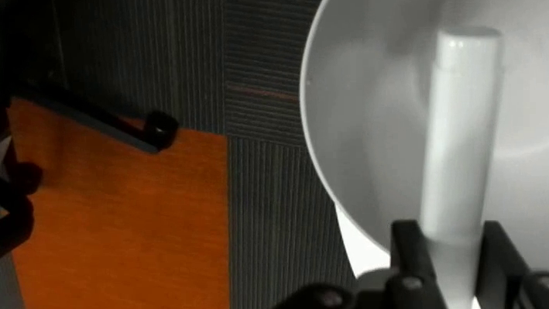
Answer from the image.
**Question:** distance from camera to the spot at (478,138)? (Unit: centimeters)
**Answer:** 14.3 centimeters, roughly.

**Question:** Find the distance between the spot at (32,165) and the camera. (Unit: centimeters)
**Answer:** Looks like 133.9 centimeters.

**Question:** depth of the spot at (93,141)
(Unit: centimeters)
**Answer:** Its depth is about 126.2 centimeters.

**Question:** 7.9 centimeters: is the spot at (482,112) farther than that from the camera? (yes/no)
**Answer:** Yes

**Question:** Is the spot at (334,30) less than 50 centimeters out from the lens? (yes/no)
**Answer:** Yes

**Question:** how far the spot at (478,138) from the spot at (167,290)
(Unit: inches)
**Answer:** They're about 52.3 inches apart.

